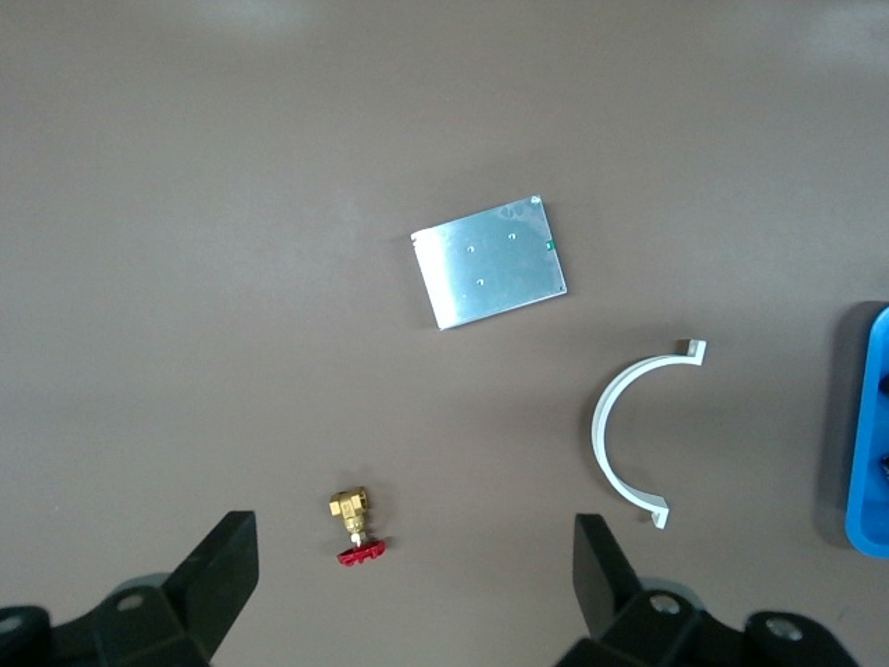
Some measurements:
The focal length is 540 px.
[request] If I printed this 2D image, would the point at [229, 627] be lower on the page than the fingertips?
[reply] yes
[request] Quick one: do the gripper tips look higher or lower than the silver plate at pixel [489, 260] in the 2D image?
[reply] lower
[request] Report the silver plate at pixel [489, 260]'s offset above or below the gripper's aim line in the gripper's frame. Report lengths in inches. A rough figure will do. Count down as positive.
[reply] -4
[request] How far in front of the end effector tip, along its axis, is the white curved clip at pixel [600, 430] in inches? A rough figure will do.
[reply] 15
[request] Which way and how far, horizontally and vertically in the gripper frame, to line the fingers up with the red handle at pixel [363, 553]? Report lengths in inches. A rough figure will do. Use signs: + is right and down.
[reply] -3, +8
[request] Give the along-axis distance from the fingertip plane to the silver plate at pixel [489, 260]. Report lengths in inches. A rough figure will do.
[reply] 15
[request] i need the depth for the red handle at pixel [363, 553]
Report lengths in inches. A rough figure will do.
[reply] 22
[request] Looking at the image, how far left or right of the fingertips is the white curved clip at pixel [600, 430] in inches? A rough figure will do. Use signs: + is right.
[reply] +6
